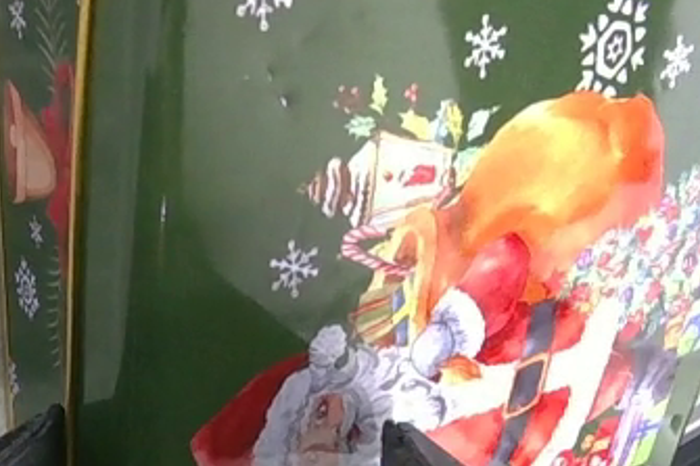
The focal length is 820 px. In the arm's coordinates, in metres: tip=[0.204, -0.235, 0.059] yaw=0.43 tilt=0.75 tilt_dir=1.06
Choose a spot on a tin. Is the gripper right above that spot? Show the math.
Tin: pixel (220, 101)
Going straight down, the gripper lands at: (223, 434)
Offset right in the picture: about -0.010 m
Offset up in the picture: about 0.063 m
Picture right, in the arm's axes = (cos(yaw), sin(yaw)) = (cos(0.43), sin(0.43)) = (0.909, 0.417)
Picture up, in the arm's axes = (-sin(yaw), cos(yaw)) = (-0.417, 0.909)
Move = offset right * picture right + offset up * picture up = -0.010 * (0.909, 0.417) + 0.063 * (-0.417, 0.909) = (-0.035, 0.053) m
Target = tip + move = (0.204, -0.235) + (-0.035, 0.053) = (0.169, -0.182) m
Distance to move = sqrt((-0.035)^2 + 0.053^2) = 0.064 m
Lined up (within 0.02 m)? 0.064 >= 0.02, so no
